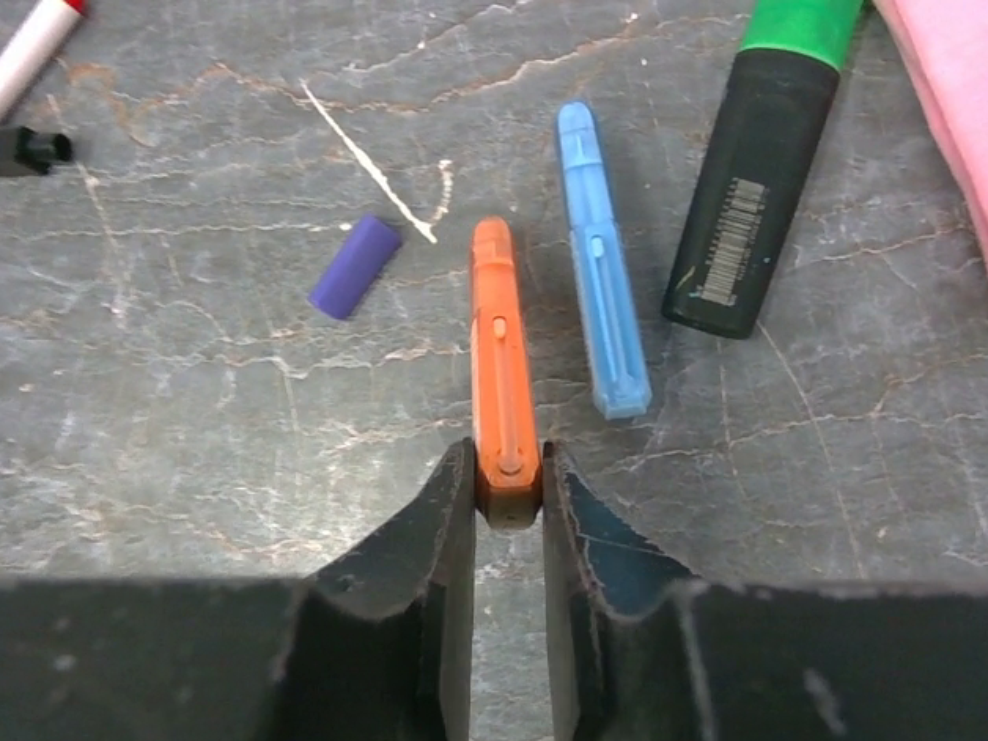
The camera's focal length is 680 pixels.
If someone named the wrong side of the purple cap at (372,244) for the blue marker at (622,389) from the camera's view, which side would a correction say: left or right?
A) left
B) right
-> B
After mirroring the image left-to-right, would the purple cap at (372,244) sit to the right or left of the blue marker at (622,389)?
A) left
B) right
-> B
